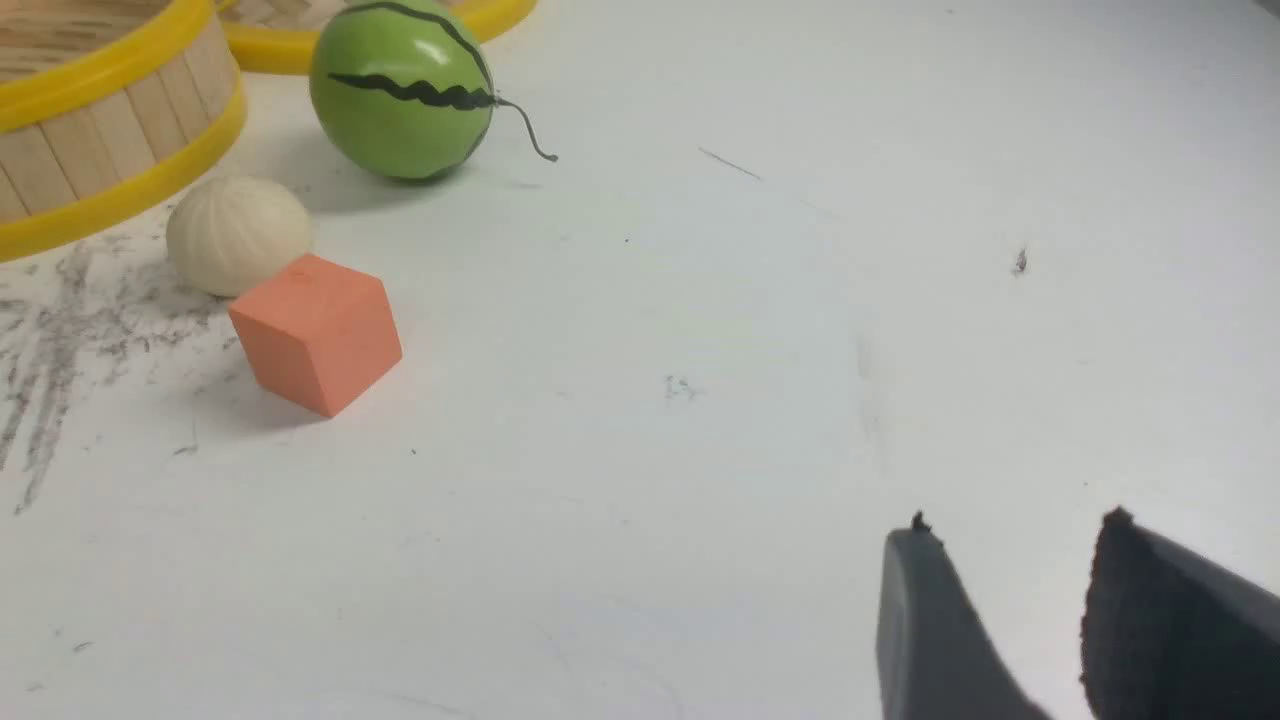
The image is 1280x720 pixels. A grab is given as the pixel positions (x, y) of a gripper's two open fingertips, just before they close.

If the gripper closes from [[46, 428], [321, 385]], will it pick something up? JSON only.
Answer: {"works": false, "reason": "finger_hits_object"}

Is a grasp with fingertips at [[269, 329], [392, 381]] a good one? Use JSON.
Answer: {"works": true}

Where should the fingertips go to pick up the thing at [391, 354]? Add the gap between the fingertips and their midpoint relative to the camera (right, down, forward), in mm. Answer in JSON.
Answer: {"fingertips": [[257, 407], [395, 307]], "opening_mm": 60, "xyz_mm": [-112, -8, 311]}

